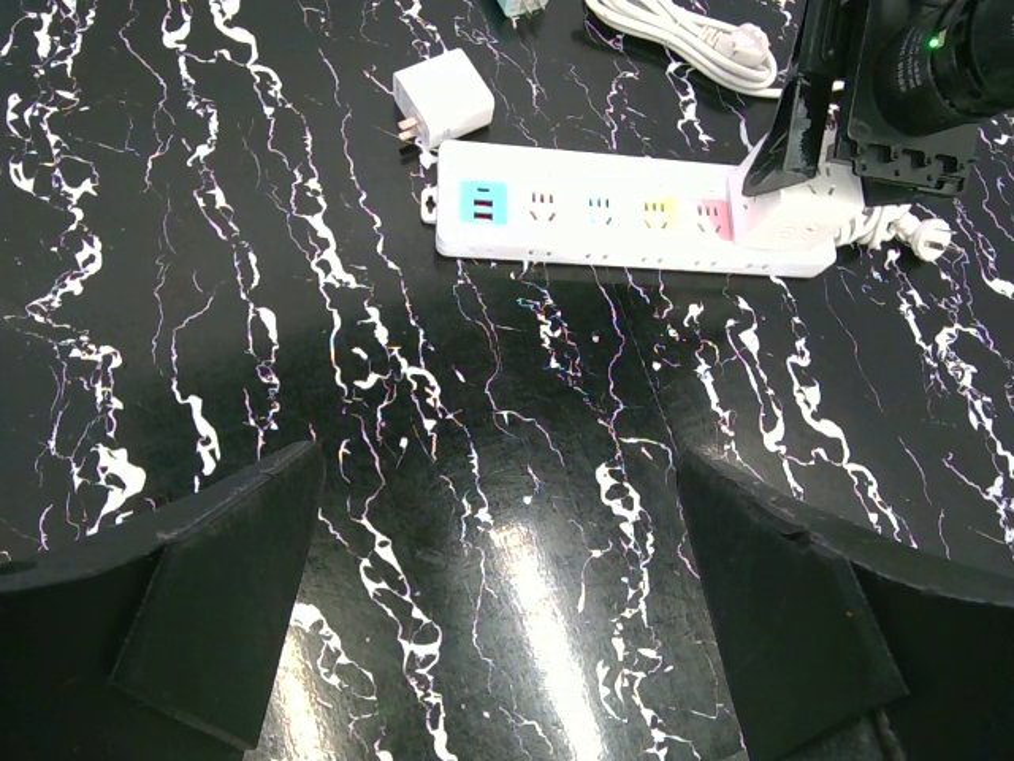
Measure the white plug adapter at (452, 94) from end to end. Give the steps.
Physical span ≈ 6.3 cm
Opposite edges: (404, 115), (483, 81)
Span in pixels = √((483 − 404)² + (115 − 81)²) = 86 px
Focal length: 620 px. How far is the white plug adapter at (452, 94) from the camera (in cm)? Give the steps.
Distance = focal length × physical span / span in pixels = 620 × 6.3 / 86 = 45.4 cm
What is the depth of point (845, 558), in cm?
8.4
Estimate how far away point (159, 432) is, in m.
0.387
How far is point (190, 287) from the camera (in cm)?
41.2
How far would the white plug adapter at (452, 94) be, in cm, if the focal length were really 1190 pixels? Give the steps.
Distance = focal length × physical span / span in pixels = 1190 × 6.3 / 86 = 87.2 cm
